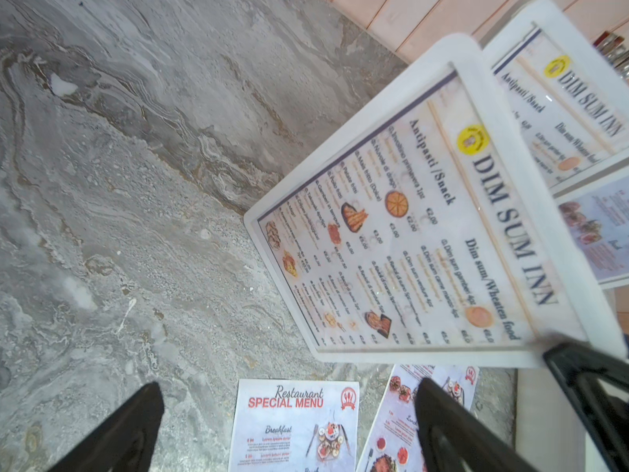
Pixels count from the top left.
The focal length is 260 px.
- Estimate, in the real 3D scene, the distance from the DIM SUM INN menu located at (406, 228) to the spot at pixel (460, 195). In mm, please. No need to be exact. Number only.
= 36
- Report the point-to-point distance between the spot at pixel (177, 133) and the spot at pixel (221, 216). In mm, please. No need to be exact. Number only.
= 92
- What is the depth value of the spot at pixel (274, 47)? In mm, please. No need to be exact. Number only.
= 339
- What is the true 3D distance from the spot at pixel (542, 82) to the spot at pixel (100, 194)? In mm, please. No need to be exact. Number only.
= 361
